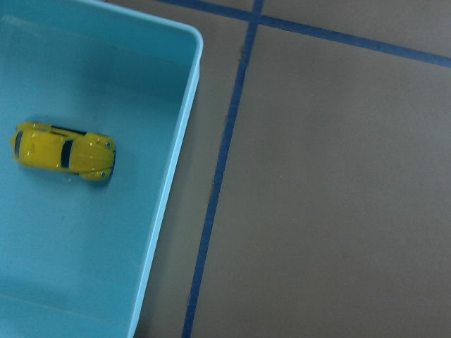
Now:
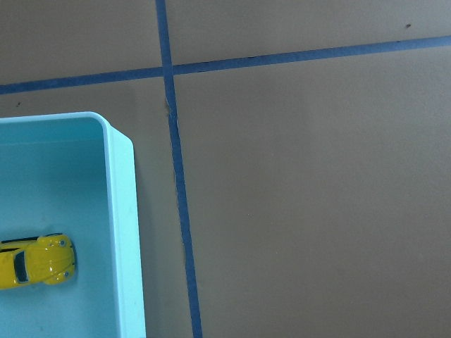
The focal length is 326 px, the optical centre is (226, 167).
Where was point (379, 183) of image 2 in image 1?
[409, 188]
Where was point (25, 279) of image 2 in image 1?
[67, 166]
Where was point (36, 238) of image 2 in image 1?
[84, 133]
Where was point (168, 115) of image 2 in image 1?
[240, 60]
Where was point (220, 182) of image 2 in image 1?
[267, 139]
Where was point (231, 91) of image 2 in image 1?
[306, 58]
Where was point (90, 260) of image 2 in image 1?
[125, 170]
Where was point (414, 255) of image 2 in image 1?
[415, 262]
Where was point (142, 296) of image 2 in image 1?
[162, 217]
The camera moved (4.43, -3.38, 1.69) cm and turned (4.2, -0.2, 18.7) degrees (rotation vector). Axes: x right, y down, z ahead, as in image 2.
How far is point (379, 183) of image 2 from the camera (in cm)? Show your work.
Same point in image 1: (409, 188)
Lens distortion: small
With the camera's turn undone = (409, 188) rotated by (-4.2, 0.2, -18.7) degrees = (412, 151)
Parallax in x = 412 − 379 = 33 px
Pixels from centre = 412 − 226 = 186 px
Depth = (focal length × move right − pixels from centre × move ahead) ÷ parallax = (326 × 4.43 − 186 × 1.69) ÷ 33 = (1444.18 − 314.34) ÷ 33 = 1129.84 ÷ 33 = 34.2 cm
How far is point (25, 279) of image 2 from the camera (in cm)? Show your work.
Same point in image 1: (67, 166)
Lens distortion: small
With the camera's turn undone = (67, 166) rotated by (-4.2, 0.2, -18.7) degrees = (79, 241)
Parallax in x = 79 − 25 = 54 px
Pixels from centre = 79 − 226 = -147 px
Depth = (focal length × move right − pixels from centre × move ahead) ÷ parallax = (326 × 4.43 − (-147) × 1.69) ÷ 54 = (1444.18 − (-248.43)) ÷ 54 = 1692.61 ÷ 54 = 31.3 cm
